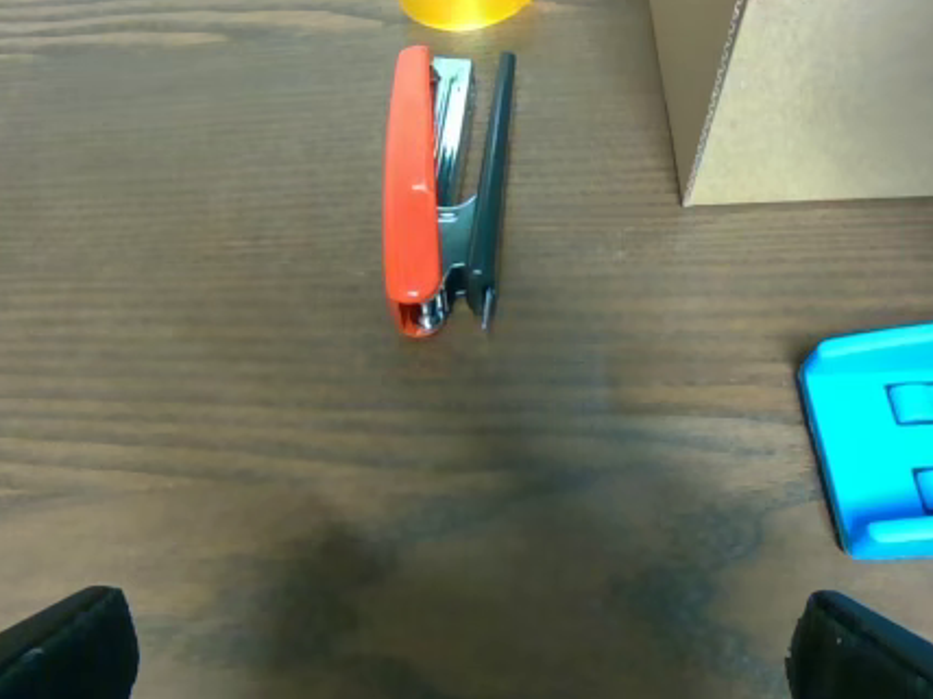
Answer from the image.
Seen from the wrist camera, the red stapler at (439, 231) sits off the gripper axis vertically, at 0.8 in up.
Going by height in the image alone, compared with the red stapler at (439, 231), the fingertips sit lower.
